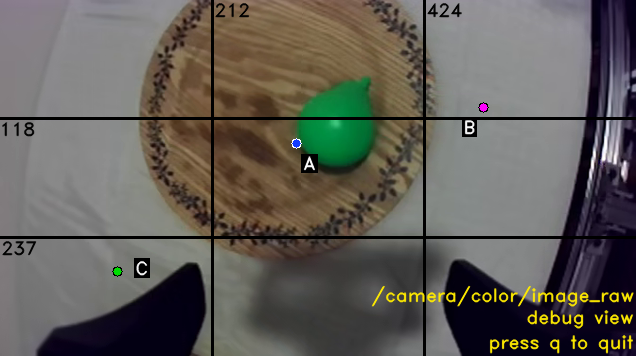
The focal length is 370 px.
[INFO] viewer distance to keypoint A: 37 cm
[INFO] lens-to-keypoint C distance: 43 cm
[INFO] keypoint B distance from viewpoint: 33 cm
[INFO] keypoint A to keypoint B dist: 19 cm
